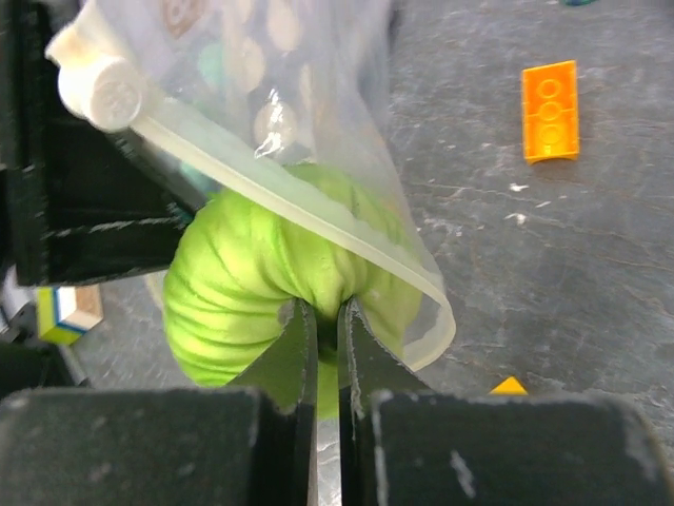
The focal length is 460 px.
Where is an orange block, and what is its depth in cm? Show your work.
Pixel: (547, 81)
Endpoints: (548, 65), (552, 157)
Apparent size = sqrt((552 - 548)^2 + (157 - 65)^2) = 92 px
Real size: about 6.3 cm
Depth = focal length * real size / apparent size = 460 * 6.3 / 92 = 31.5 cm
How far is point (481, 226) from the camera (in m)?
0.320
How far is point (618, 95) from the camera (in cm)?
31.6
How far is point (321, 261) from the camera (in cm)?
12.7
